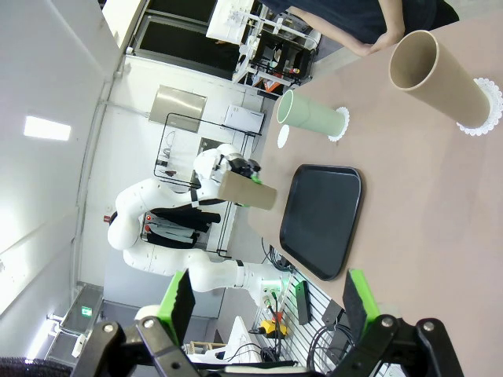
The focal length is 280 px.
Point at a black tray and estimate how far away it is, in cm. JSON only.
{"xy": [322, 210], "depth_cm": 70.3}
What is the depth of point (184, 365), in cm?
7.9
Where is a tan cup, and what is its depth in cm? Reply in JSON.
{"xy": [446, 94], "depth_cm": 26.7}
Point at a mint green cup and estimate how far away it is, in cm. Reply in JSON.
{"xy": [299, 111], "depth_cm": 64.2}
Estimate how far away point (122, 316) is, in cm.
424.9
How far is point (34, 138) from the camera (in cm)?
225.2
